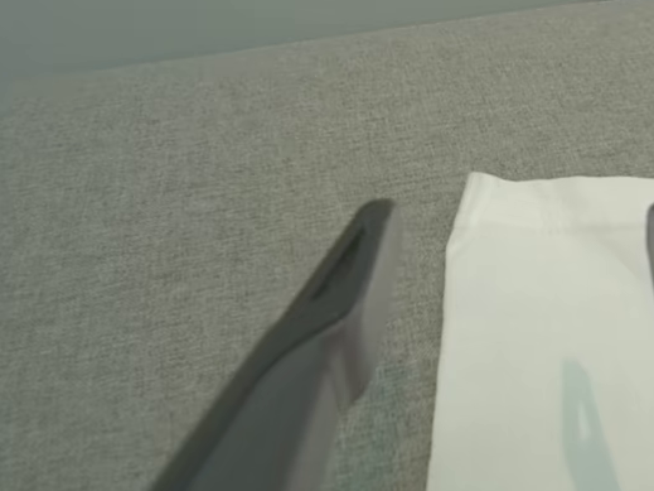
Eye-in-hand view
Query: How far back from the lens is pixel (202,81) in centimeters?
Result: 24.8 centimetres
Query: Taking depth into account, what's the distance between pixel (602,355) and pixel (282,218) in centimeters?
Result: 10.2 centimetres
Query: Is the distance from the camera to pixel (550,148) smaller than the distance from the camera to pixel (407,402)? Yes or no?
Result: No
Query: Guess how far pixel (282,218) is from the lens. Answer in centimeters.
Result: 19.7 centimetres
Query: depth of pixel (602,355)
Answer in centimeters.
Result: 15.1 centimetres
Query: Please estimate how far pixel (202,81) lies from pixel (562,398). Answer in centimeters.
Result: 17.6 centimetres
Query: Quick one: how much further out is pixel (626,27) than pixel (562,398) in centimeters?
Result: 8.4 centimetres
